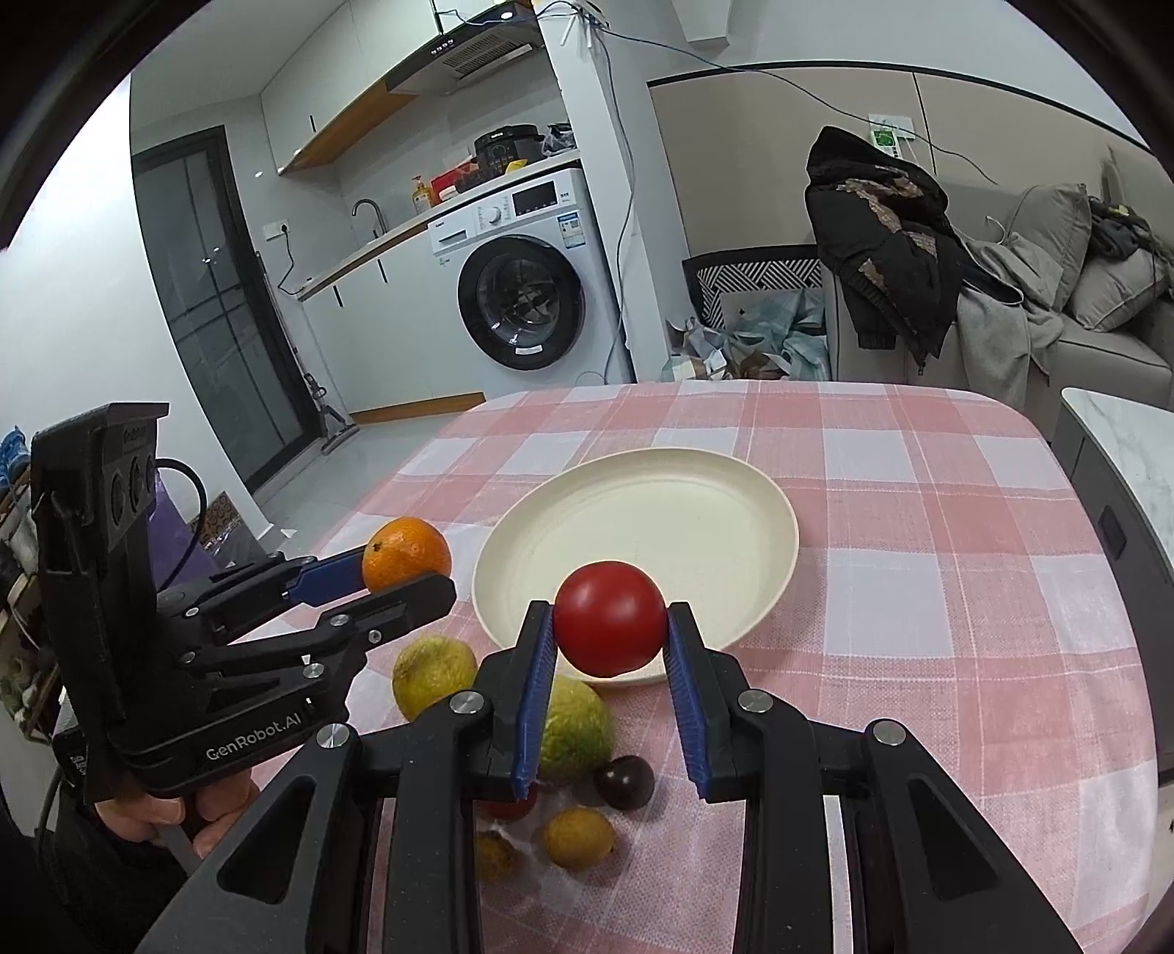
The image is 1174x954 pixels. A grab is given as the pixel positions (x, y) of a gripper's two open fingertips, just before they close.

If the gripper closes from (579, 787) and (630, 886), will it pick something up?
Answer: Yes

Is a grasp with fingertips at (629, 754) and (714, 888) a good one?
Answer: No

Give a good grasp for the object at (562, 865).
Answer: [[551, 888], [617, 797]]

